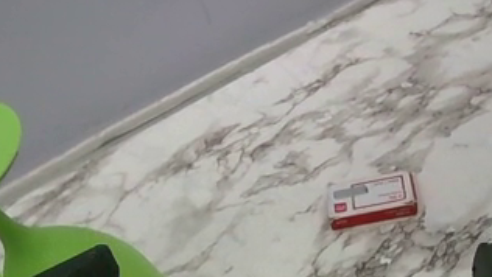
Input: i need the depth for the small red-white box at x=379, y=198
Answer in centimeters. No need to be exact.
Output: 48
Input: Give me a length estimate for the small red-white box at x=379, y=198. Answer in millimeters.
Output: 70
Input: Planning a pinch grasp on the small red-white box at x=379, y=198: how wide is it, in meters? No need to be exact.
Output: 0.04
